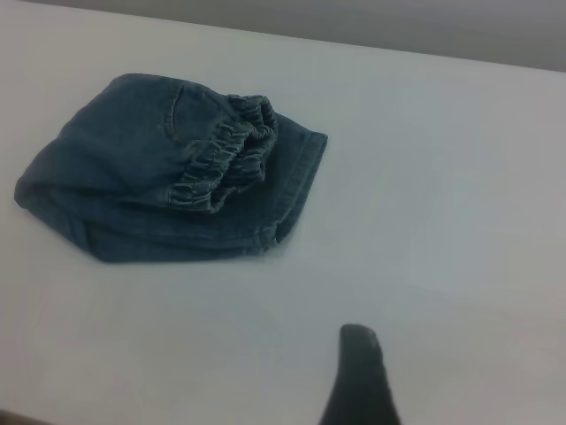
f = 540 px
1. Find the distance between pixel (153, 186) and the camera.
53.5 cm
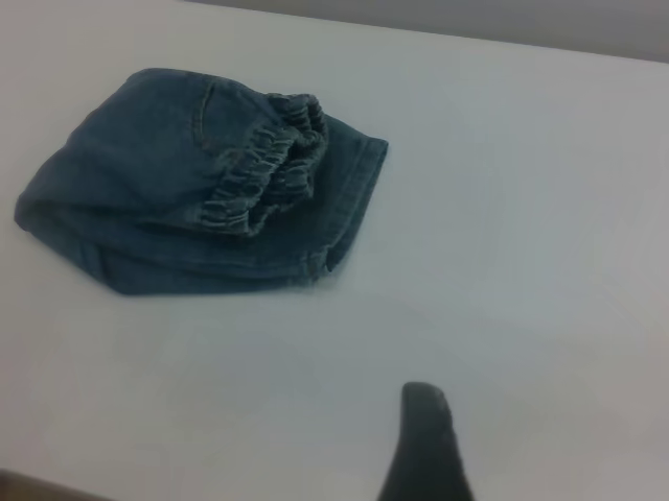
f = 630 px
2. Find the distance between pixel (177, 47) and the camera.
75.2 cm
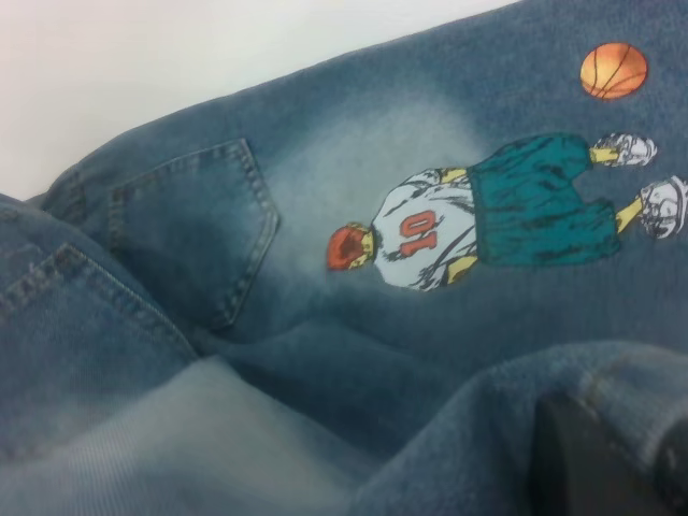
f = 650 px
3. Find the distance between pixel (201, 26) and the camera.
50.8 cm
